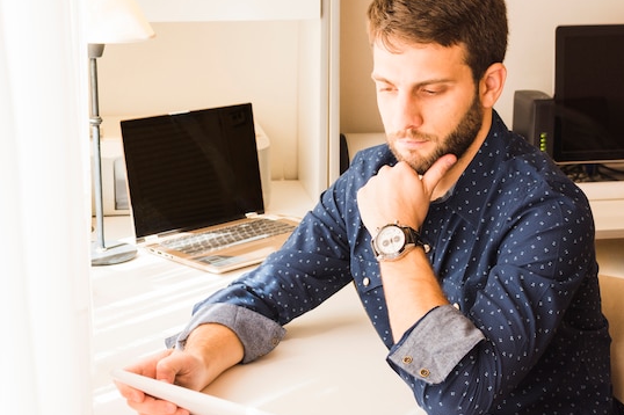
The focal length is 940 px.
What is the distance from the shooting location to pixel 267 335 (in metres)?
1.52

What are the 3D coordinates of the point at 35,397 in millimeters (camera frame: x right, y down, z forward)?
(-234, 161, 795)

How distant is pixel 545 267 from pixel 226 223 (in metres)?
1.09

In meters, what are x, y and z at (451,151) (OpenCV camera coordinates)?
(0.22, -0.09, 1.51)

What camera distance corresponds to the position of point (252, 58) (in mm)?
2813

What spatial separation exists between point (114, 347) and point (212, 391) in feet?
0.85

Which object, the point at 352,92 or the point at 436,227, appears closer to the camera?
the point at 436,227

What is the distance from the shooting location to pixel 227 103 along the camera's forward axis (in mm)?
2833

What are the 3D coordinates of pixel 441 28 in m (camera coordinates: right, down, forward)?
(0.20, -0.28, 1.46)

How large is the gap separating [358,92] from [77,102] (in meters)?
2.14

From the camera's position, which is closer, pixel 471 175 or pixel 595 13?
pixel 471 175

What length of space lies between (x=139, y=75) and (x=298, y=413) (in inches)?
64.9

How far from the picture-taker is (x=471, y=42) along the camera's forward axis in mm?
1480

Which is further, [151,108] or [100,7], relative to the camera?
[151,108]

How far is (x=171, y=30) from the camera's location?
2.74 meters

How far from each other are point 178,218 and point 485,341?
1069 millimetres

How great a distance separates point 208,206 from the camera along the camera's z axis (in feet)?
7.41

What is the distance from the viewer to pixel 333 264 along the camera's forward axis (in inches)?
66.2

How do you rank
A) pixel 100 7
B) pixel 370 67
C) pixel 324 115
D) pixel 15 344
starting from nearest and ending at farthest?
1. pixel 15 344
2. pixel 100 7
3. pixel 324 115
4. pixel 370 67

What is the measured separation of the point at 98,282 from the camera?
190 centimetres

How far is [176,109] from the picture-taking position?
2.80 meters

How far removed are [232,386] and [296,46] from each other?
1609 millimetres

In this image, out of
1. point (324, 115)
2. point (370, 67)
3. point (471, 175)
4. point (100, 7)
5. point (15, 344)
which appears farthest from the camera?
point (370, 67)
